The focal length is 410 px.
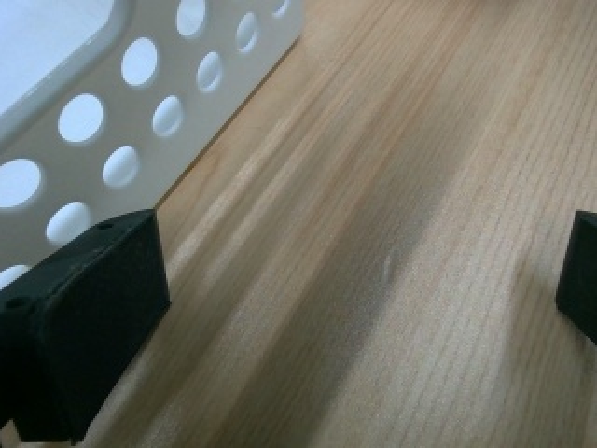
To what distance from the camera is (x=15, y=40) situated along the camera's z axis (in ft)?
0.461

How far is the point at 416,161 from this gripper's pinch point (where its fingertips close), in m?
0.025

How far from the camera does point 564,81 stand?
119 mm

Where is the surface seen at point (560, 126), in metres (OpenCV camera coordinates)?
(0.077, -0.029, 0.113)

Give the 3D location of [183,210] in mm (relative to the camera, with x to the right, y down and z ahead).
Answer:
(-30, -4, 109)

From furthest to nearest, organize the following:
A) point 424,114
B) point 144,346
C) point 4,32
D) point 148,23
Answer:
point 4,32 > point 424,114 > point 144,346 > point 148,23

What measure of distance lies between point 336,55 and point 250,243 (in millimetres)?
68

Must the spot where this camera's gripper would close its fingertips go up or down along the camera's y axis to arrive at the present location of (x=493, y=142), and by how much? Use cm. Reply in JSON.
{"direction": "up", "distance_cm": 2.5}

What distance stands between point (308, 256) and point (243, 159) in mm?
34

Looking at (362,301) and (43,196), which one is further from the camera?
(362,301)

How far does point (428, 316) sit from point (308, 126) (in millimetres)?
62

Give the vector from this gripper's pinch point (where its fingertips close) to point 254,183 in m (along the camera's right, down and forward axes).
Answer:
(-0.030, -0.013, 0.001)

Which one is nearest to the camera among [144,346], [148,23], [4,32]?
[148,23]

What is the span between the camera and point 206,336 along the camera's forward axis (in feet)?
0.315

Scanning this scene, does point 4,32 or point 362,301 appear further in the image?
point 4,32

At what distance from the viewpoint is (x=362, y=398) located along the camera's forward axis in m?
0.088

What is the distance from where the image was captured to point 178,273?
0.336ft

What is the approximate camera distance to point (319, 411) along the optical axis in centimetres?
8.8

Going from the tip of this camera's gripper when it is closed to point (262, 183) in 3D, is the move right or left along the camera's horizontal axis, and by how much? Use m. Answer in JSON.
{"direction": "left", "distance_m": 0.028}

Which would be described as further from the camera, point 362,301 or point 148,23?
point 362,301

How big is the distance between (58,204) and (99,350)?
30mm

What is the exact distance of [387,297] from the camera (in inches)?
3.81

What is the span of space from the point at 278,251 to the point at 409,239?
3.3cm

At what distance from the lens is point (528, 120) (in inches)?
4.50

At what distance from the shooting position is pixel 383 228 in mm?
104

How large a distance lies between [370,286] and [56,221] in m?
0.068

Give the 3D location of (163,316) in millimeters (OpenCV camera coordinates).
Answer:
(-32, 22, 98)
